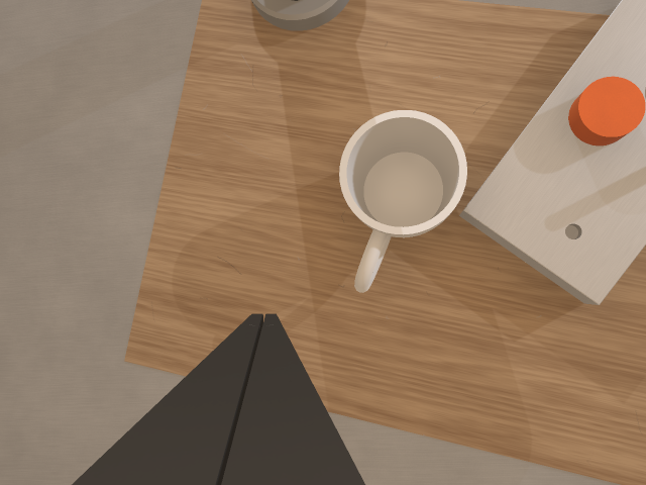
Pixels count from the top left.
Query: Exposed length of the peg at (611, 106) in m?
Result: 0.02
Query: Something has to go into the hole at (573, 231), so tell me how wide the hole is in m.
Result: 0.01
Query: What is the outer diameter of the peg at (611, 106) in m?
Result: 0.04
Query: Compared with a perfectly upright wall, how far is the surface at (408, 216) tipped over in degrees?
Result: 90
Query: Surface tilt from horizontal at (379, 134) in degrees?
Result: 87
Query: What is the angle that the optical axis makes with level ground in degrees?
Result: 80
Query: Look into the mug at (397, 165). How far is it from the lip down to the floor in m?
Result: 0.07
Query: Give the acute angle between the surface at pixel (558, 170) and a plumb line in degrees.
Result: 90
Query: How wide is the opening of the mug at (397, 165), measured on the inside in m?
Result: 0.07
